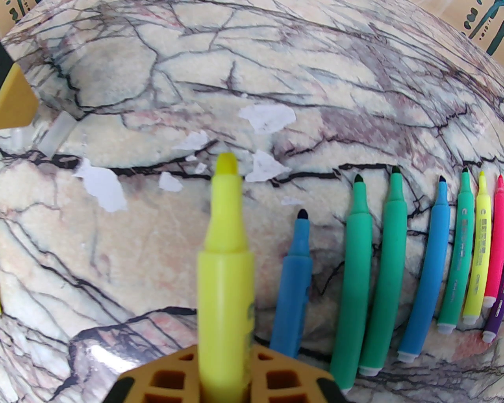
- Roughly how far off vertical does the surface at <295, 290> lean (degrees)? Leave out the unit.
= 70
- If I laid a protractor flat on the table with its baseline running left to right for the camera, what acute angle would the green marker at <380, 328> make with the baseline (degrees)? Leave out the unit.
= 78
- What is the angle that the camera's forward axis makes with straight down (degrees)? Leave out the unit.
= 19
